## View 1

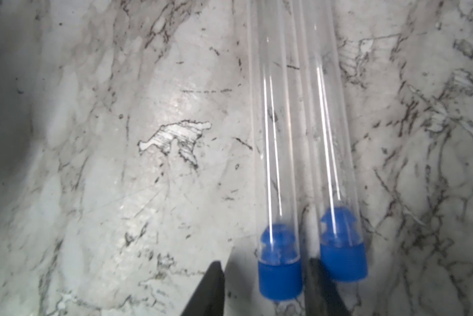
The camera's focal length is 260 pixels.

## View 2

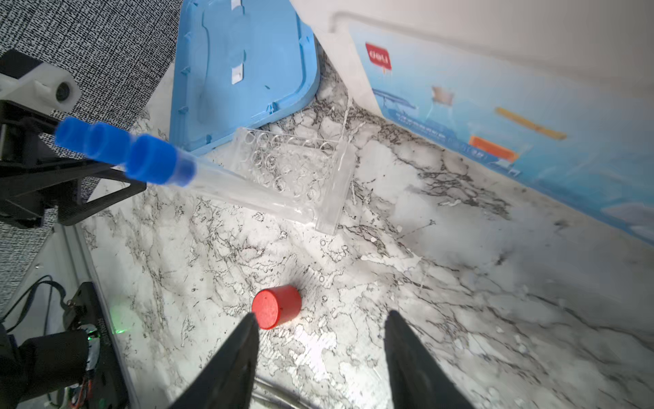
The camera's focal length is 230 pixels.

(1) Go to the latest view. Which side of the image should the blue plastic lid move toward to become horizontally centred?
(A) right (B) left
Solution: (A)
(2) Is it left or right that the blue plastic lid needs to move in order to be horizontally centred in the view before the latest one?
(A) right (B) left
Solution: (B)
